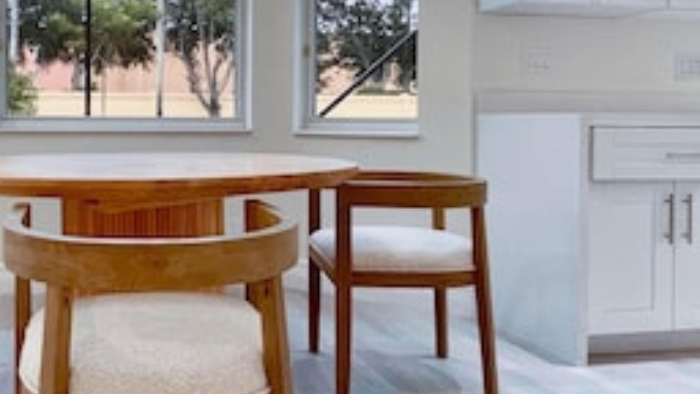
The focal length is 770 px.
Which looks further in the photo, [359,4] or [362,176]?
[359,4]

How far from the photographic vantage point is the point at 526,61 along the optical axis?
3404 mm

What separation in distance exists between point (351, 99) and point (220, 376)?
8.36 feet

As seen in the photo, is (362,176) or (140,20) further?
(140,20)

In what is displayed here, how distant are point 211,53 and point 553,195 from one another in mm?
1732

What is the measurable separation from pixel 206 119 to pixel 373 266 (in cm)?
166

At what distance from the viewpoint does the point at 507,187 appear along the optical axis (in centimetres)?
314

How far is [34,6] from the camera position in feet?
11.1

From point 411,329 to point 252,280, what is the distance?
6.81ft

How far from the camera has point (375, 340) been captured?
3033 mm

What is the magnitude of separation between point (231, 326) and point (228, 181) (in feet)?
1.13

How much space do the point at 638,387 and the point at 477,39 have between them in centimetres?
143

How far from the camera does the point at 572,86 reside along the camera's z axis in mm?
3485

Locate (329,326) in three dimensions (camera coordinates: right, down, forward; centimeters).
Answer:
(-11, 50, 314)

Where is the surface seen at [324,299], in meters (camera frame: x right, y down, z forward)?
(-0.14, 0.45, 3.54)

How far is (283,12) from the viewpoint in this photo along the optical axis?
12.0 ft

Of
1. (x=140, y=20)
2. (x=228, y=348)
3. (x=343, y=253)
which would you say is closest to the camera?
(x=228, y=348)

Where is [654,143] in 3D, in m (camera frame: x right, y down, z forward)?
(1.00, -0.20, 2.88)

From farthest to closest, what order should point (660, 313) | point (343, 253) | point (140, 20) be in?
point (140, 20) > point (660, 313) > point (343, 253)

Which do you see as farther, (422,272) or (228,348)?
(422,272)

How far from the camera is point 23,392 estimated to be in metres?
1.31

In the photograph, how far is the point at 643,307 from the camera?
2.96m

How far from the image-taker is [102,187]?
151cm
